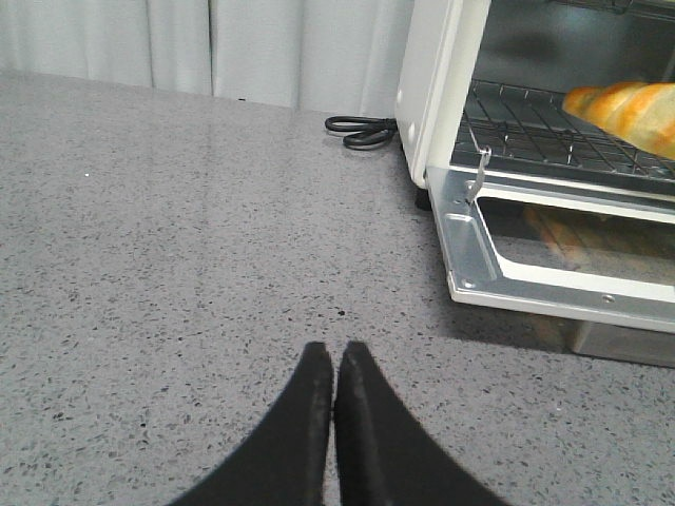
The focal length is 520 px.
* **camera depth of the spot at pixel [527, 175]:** 403 mm
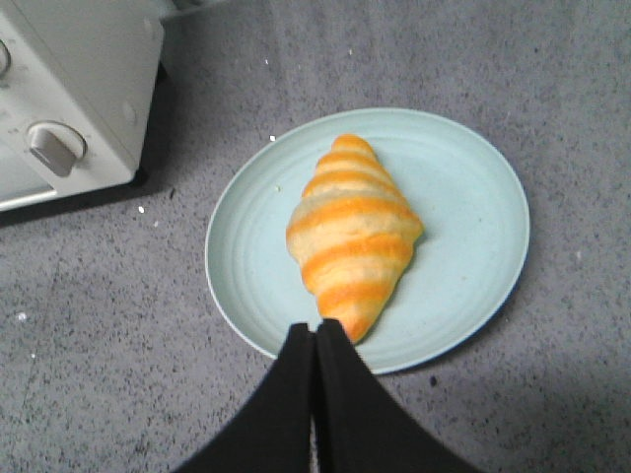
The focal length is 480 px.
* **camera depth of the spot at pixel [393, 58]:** 437 mm
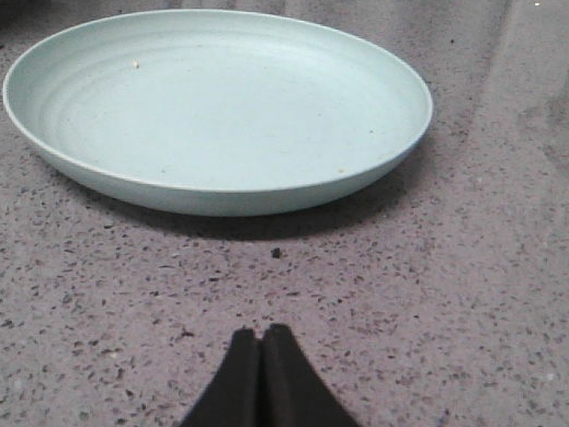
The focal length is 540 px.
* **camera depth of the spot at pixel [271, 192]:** 191 mm
